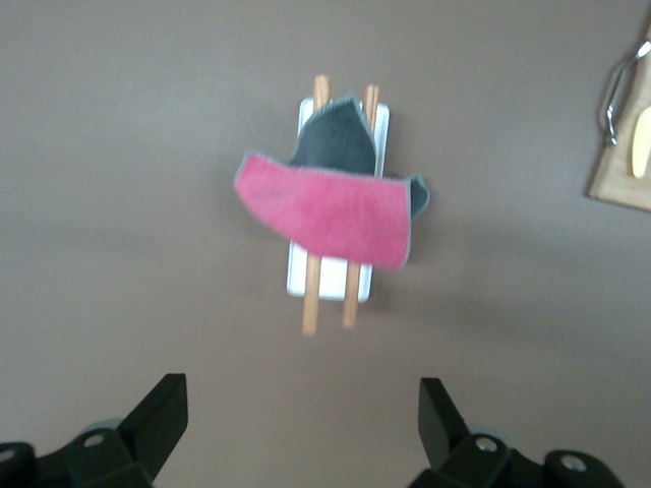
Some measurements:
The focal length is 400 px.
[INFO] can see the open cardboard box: no
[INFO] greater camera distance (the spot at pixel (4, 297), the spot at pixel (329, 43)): the spot at pixel (4, 297)
